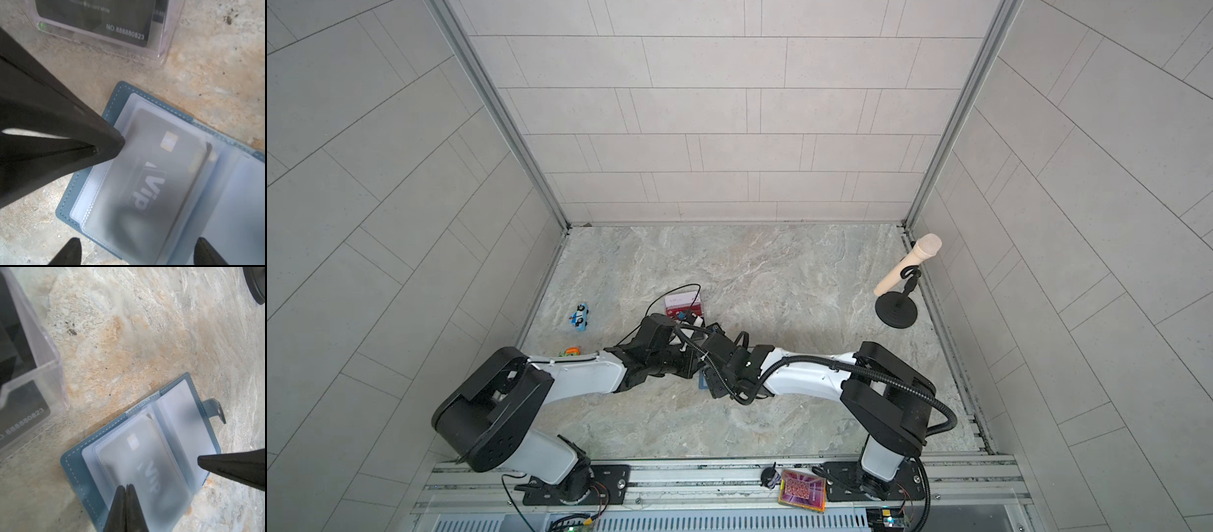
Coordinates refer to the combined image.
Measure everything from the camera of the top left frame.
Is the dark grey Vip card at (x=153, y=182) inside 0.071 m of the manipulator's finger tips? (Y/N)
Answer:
Y
